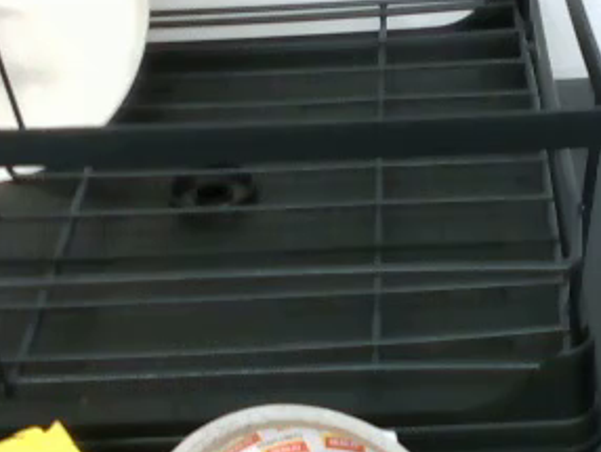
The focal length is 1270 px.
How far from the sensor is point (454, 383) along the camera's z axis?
1.542 ft

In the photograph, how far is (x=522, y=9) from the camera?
684mm

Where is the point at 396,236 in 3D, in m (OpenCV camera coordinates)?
(0.041, 0.004, 0.551)

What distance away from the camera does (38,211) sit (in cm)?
58.1

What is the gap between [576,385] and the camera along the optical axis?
1.523 feet

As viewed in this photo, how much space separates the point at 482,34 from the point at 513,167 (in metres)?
0.12

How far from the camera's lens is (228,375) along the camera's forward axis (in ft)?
1.55

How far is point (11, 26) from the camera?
0.57m

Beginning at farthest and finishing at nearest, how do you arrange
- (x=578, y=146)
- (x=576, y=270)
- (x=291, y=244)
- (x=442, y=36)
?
(x=442, y=36), (x=291, y=244), (x=576, y=270), (x=578, y=146)

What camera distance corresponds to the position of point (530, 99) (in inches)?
24.54

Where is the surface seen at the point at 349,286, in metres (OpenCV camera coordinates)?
(0.020, 0.025, 0.522)

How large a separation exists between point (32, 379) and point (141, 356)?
1.71 inches

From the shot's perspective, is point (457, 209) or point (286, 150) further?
point (457, 209)

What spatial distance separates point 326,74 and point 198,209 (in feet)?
0.43

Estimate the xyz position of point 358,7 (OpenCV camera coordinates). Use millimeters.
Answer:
(31, -114, 686)

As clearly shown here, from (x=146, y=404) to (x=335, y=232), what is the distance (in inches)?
5.05

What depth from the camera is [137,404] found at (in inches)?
18.57

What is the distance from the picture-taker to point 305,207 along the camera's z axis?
565 mm

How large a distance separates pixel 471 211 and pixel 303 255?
0.08 meters

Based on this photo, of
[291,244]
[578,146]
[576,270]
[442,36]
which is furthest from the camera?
[442,36]

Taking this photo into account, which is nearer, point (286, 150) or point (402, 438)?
point (286, 150)

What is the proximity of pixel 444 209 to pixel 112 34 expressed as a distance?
160mm
